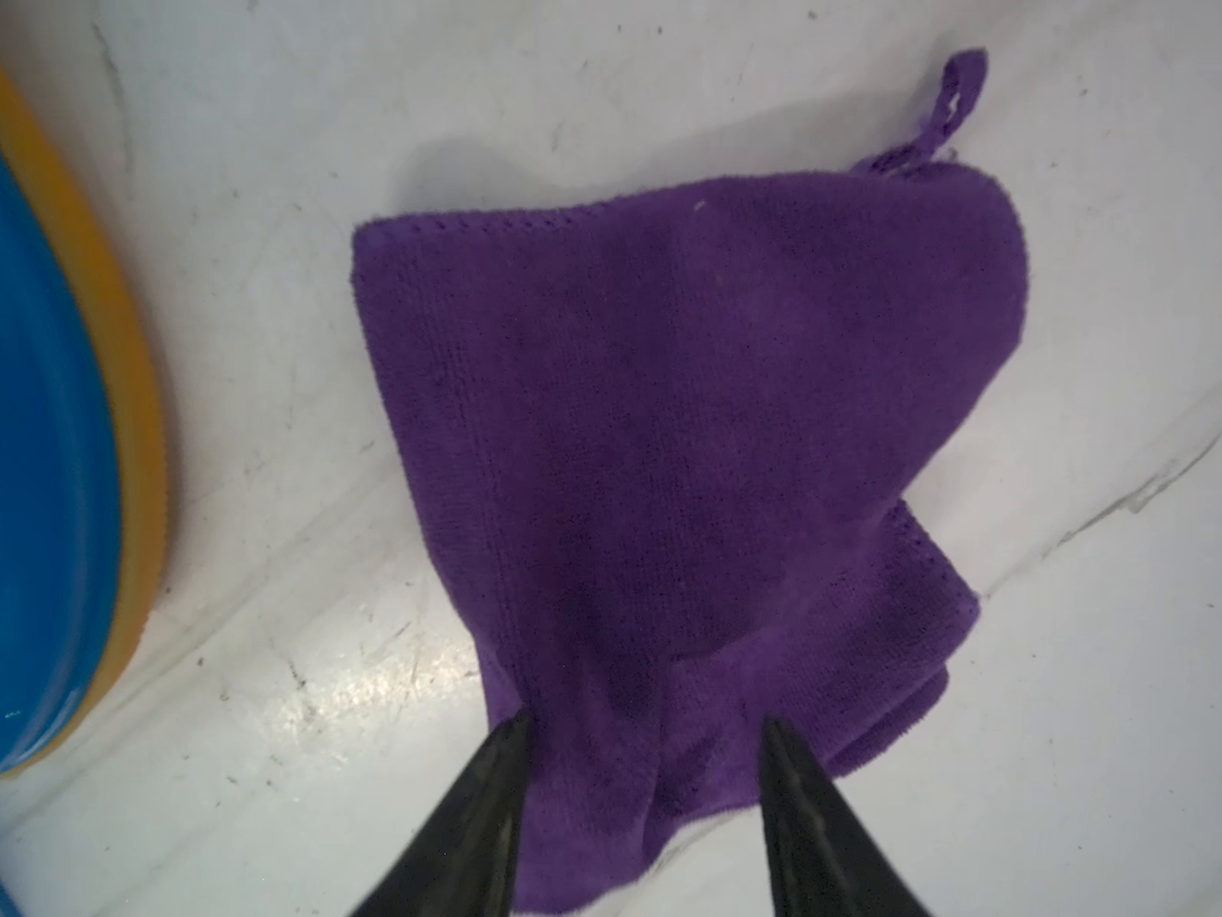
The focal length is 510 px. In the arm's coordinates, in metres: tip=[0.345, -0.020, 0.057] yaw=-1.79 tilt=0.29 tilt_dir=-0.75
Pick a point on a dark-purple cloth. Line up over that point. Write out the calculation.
Dark-purple cloth: pixel (679, 377)
Going straight down, the gripper lands at: (621, 627)
Offset right in the picture ≈ 0.008 m
Offset up in the picture ≈ 0.063 m
Picture right, in the arm's axes = (cos(yaw), sin(yaw)) = (cos(-1.79), sin(-1.79)) = (-0.217, -0.976)
Picture up, in the arm's axes = (-sin(yaw), cos(yaw)) = (0.976, -0.217)
Move = offset right × picture right + offset up × picture up = 0.008 × (-0.217, -0.976) + 0.063 × (0.976, -0.217) = (0.060, -0.021) m
New position = tip + move = (0.345, -0.020) + (0.060, -0.021) = (0.405, -0.041) m
Length of the move = √(0.060² + (-0.021)²) = 0.064 m
Lined up before moving (within 0.02 m)? 0.064 ≥ 0.02, so no
